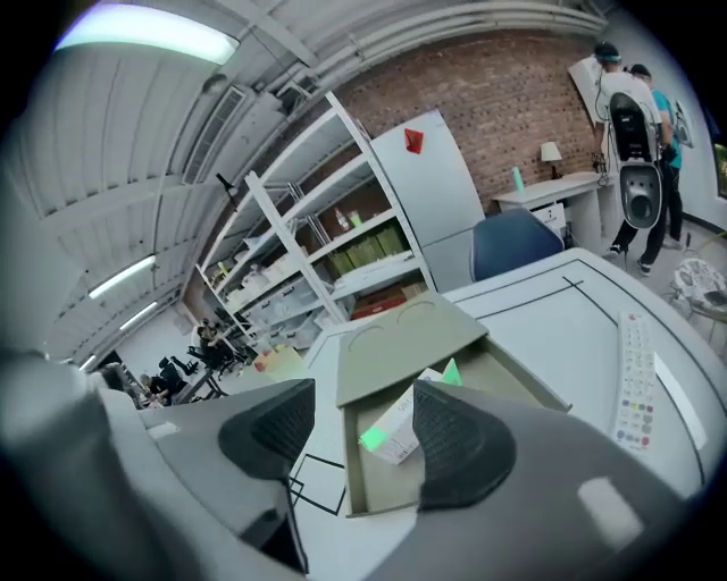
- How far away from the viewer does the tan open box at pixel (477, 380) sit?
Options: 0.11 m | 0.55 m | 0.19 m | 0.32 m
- 0.19 m
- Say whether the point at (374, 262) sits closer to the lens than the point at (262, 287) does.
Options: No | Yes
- Yes
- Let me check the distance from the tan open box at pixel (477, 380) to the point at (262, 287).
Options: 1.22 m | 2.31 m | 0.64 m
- 2.31 m
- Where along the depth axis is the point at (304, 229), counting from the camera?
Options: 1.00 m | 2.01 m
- 2.01 m
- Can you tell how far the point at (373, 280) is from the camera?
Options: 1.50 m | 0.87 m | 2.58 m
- 1.50 m
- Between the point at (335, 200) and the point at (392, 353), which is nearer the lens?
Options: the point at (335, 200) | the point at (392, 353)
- the point at (392, 353)
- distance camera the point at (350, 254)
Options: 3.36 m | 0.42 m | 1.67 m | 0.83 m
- 1.67 m
